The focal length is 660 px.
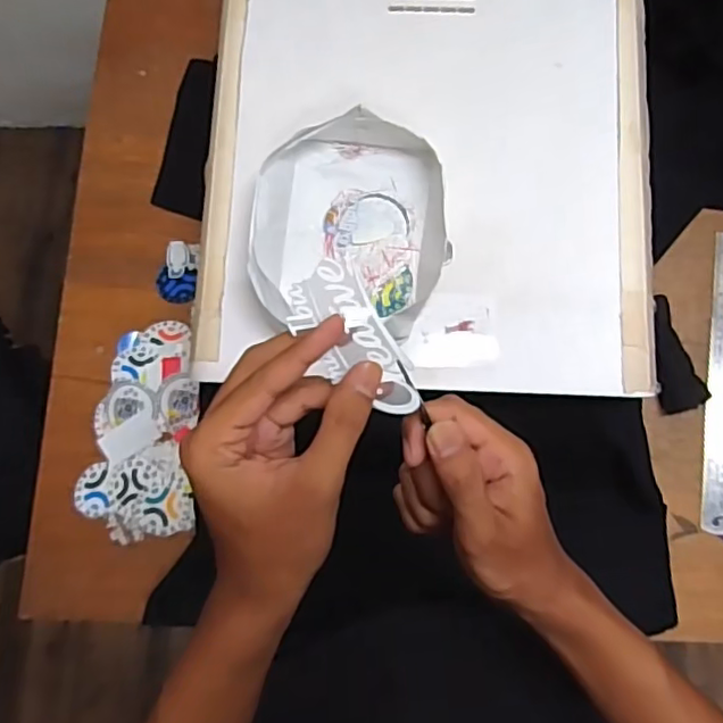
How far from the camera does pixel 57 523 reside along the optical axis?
731mm

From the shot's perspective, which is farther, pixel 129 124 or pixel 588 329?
pixel 129 124

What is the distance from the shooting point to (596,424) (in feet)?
2.113

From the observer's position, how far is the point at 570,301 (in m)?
0.563

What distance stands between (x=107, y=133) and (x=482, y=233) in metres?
0.470

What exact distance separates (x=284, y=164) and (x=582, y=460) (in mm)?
401

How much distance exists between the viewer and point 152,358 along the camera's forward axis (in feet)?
2.428

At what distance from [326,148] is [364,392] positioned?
331 millimetres

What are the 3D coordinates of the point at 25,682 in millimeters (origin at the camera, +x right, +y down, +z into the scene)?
(-695, 661, 1479)

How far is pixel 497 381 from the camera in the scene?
55.0 centimetres

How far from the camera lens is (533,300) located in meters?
0.566

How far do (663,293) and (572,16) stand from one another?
1.031 feet

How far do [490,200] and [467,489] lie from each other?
321mm

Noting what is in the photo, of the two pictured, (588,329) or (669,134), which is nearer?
(588,329)

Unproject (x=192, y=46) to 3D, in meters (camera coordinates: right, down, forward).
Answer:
(-0.215, -0.403, 0.818)

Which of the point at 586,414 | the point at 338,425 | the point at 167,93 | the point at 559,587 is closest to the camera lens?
the point at 338,425

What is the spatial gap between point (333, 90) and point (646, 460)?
476mm

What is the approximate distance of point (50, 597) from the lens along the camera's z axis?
2.323ft

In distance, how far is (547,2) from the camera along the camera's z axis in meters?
0.588

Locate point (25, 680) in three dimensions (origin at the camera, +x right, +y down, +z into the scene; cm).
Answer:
(-69.5, 65.7, 148.1)

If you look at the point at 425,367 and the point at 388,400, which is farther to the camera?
the point at 425,367

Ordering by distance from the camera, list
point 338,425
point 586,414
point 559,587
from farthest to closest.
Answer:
point 586,414
point 559,587
point 338,425

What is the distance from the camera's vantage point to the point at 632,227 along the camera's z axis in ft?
1.854
